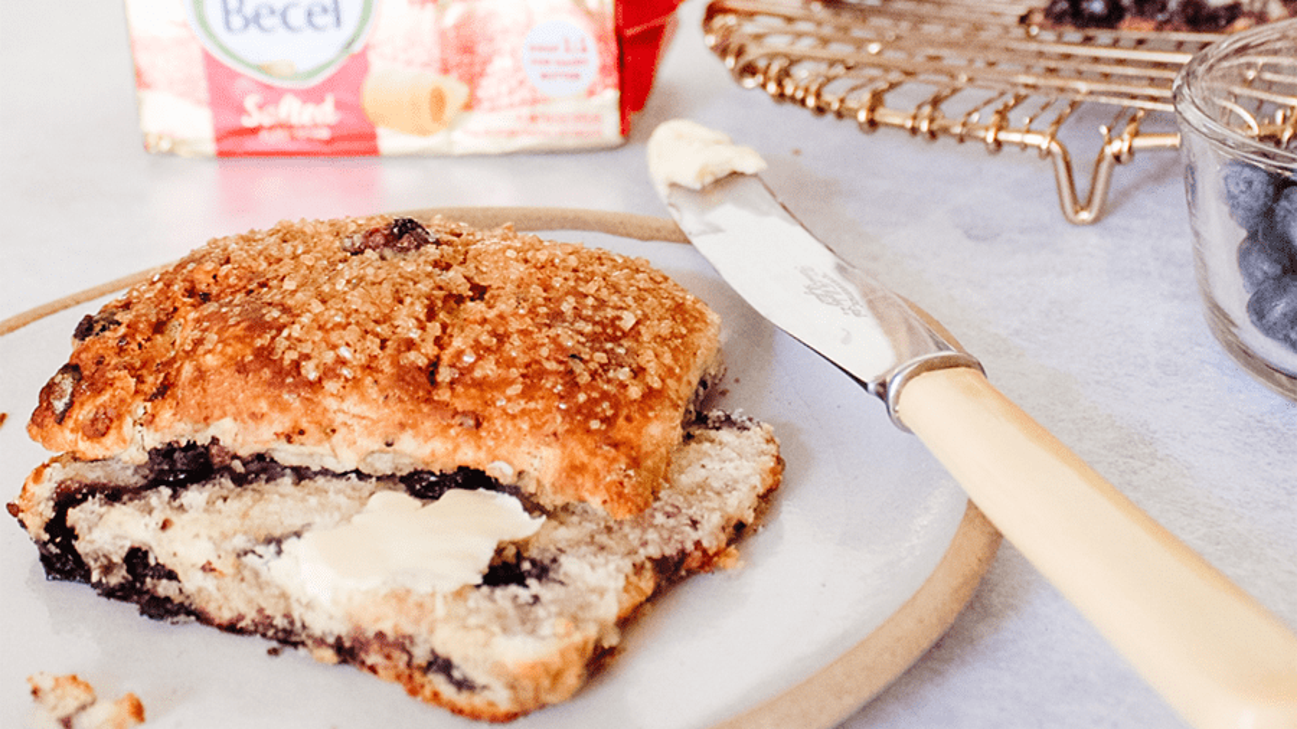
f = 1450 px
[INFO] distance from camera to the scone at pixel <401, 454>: 182 millimetres.
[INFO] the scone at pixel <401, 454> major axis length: 95 millimetres.
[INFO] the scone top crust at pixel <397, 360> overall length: 83 millimetres.
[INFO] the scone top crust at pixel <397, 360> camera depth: 186 millimetres.
